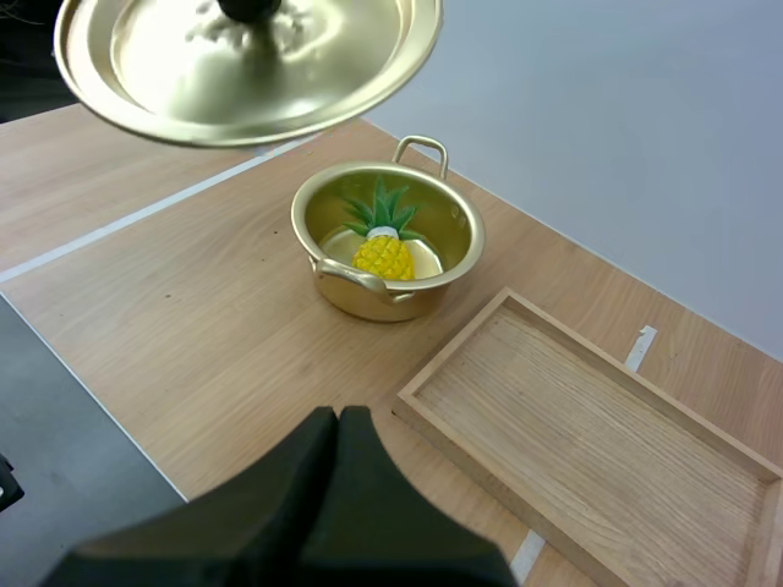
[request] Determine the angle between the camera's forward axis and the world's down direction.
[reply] 42°
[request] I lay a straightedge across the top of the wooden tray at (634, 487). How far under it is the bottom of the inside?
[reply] 15 millimetres
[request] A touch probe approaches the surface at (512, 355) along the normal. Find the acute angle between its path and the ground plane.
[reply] 89°
